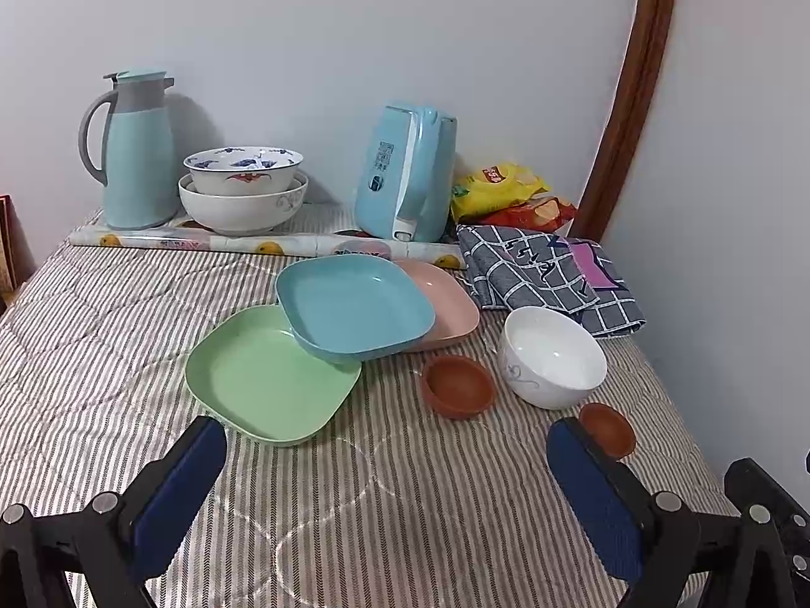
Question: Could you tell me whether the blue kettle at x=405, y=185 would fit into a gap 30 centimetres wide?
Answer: Yes.

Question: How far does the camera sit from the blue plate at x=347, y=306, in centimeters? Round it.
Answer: 39 centimetres.

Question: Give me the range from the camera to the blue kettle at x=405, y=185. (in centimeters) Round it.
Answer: 50 centimetres.

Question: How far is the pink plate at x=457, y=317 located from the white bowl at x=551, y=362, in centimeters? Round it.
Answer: 12 centimetres.

